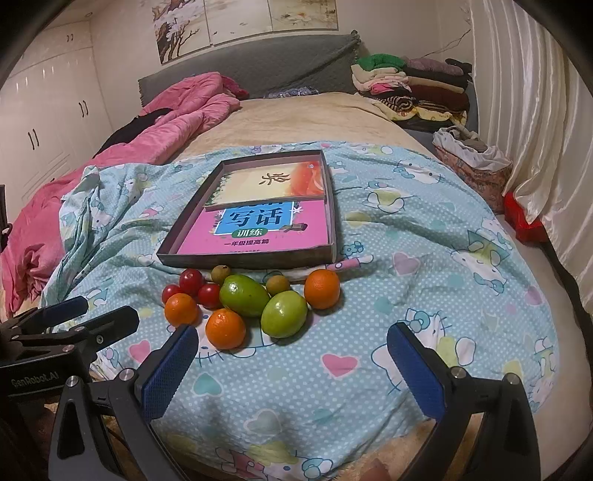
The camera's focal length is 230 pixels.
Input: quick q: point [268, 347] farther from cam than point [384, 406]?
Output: yes
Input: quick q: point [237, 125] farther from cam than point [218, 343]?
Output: yes
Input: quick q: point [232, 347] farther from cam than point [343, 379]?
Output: yes
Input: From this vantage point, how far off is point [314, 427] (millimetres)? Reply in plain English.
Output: Close to 149 mm.
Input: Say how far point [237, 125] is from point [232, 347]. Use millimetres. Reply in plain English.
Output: 925 mm
